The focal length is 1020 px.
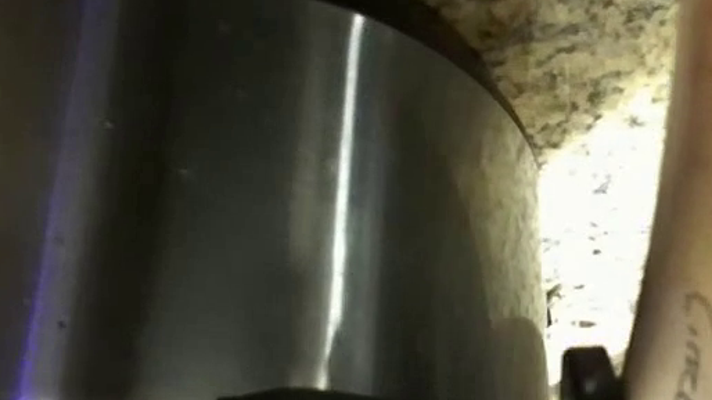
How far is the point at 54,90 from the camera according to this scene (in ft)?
0.978

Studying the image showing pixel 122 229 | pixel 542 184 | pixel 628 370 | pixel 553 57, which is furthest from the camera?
pixel 542 184

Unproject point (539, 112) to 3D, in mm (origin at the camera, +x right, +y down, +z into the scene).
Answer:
(76, -36, 419)

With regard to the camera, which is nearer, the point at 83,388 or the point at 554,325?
the point at 83,388

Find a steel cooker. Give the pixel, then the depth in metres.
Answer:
(207, 219), 0.273 metres

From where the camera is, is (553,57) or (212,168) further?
(553,57)

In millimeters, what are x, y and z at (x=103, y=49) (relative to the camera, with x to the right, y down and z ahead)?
(-69, -41, 303)

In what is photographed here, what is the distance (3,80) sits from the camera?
30.7 cm

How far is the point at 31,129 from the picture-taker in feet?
0.959

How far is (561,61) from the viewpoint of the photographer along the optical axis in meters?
0.393

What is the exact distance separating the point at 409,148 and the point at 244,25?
5.8 cm

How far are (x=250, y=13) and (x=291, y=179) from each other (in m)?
0.055

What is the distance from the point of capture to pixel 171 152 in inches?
11.13

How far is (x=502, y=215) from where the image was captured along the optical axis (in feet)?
1.087

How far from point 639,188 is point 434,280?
199mm

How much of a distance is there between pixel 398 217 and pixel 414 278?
0.061 ft

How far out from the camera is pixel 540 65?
39.7cm

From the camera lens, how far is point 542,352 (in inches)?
13.46
